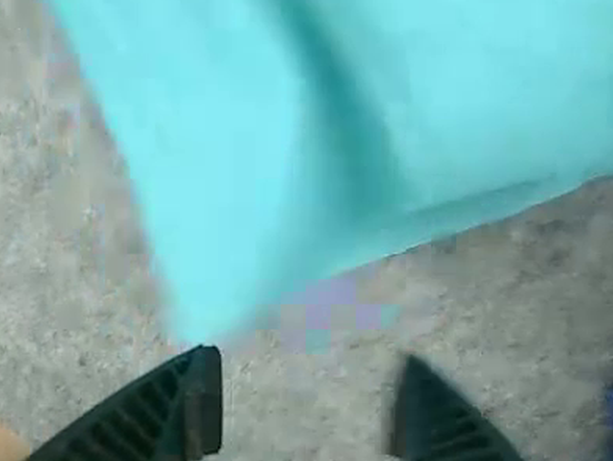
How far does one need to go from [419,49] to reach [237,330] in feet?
0.293

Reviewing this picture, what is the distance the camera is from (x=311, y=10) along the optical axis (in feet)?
0.547

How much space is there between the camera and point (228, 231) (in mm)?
189

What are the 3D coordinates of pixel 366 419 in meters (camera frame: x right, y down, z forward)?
(0.018, 0.057, 0.216)

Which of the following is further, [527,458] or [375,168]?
[527,458]

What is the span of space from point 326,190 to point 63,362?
0.091 metres

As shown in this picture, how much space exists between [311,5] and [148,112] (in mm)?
47

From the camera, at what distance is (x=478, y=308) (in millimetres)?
203

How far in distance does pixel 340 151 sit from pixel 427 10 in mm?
38

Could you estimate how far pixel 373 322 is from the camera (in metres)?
0.203

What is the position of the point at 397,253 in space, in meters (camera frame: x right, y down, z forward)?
(0.024, 0.006, 0.194)

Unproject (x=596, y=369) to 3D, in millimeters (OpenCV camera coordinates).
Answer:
(84, 40, 214)

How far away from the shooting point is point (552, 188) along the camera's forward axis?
0.188 metres

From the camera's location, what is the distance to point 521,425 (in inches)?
8.71

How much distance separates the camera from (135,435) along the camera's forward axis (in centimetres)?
10.4

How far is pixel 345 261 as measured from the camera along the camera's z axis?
0.193 meters

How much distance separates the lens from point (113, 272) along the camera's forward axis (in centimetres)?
19.1

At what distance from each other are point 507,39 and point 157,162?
0.089m

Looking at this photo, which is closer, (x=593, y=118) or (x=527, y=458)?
(x=593, y=118)

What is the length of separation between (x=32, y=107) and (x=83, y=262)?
0.043 metres
